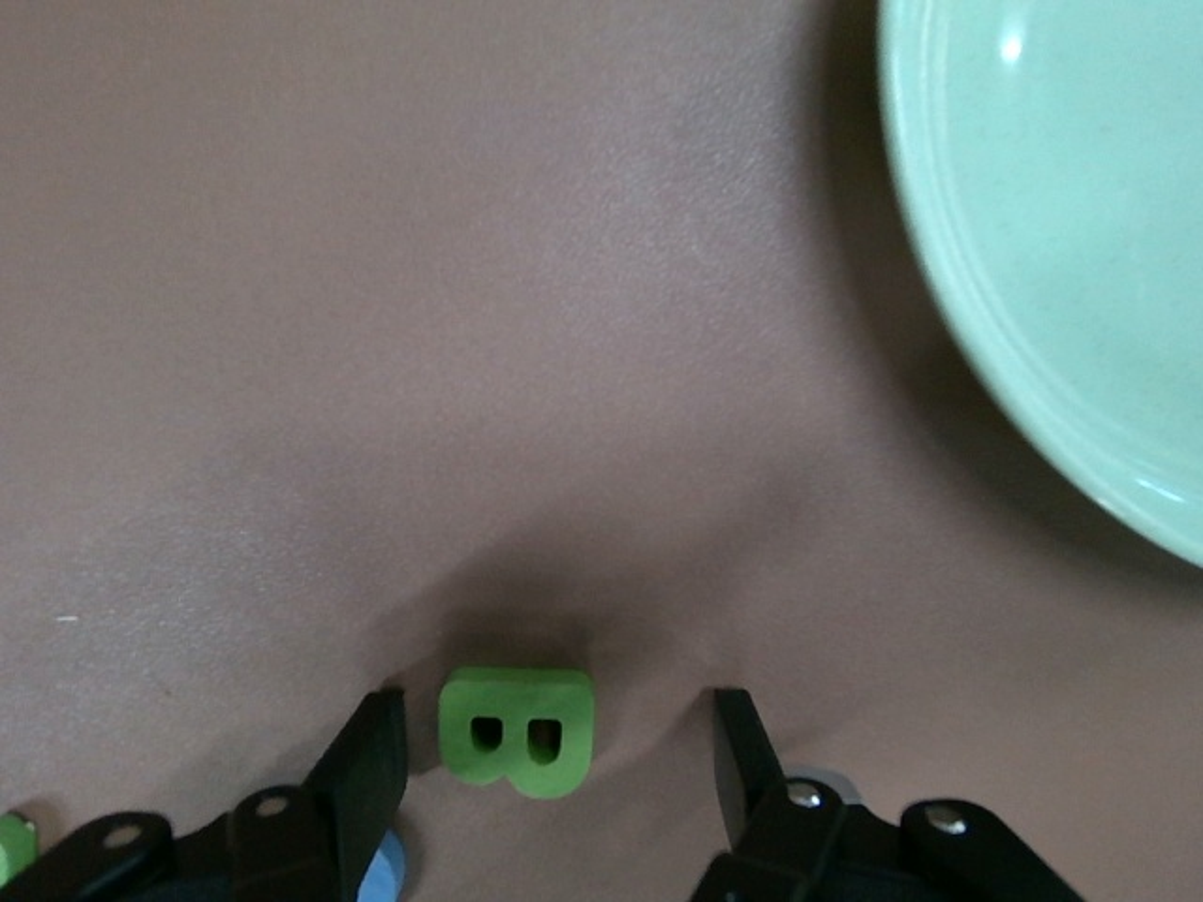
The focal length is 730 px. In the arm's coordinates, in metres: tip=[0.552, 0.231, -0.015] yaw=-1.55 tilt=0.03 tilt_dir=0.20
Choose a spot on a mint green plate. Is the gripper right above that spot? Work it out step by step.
Mint green plate: pixel (1046, 121)
Spot straight below the gripper: (557, 718)
Gap right in the picture ≈ 0.098 m
Gap up in the picture ≈ 0.125 m
Picture right, in the arm's axes = (cos(yaw), sin(yaw)) = (cos(-1.55), sin(-1.55)) = (0.021, -1.000)
Picture up, in the arm's axes = (-sin(yaw), cos(yaw)) = (1.000, 0.021)
Move = gap right × picture right + gap up × picture up = 0.098 × (0.021, -1.000) + 0.125 × (1.000, 0.021) = (0.127, -0.095) m
Goal = tip + move = (0.552, 0.231) + (0.127, -0.095) = (0.679, 0.136) m
Length of the move = √(0.127² + (-0.095)²) = 0.159 m
Lined up (within 0.02 m)? 0.159 ≥ 0.02, so no
